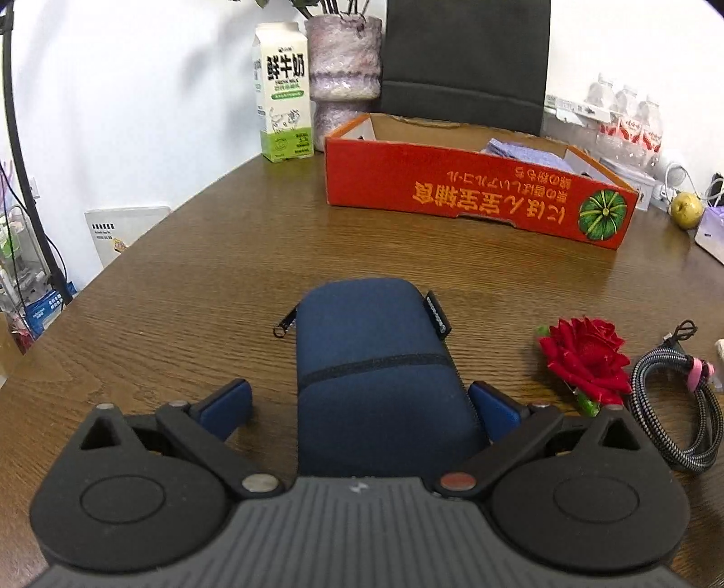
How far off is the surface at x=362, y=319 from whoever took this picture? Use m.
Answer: I'd say 0.159 m.
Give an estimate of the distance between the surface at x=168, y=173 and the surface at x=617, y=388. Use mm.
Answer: Somewhere around 922 mm.
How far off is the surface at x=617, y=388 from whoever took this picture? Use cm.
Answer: 12.7 cm.
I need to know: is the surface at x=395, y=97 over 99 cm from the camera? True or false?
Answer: false
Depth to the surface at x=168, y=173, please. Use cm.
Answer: That's 71.0 cm.
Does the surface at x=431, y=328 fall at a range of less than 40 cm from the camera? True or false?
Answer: true
